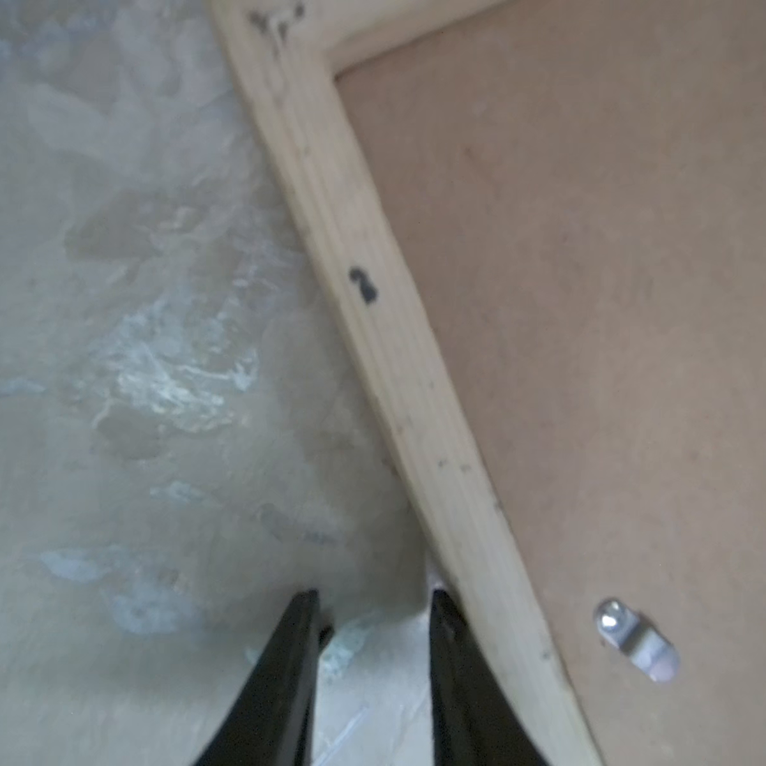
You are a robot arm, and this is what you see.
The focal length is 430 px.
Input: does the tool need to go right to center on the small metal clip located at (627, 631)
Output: yep
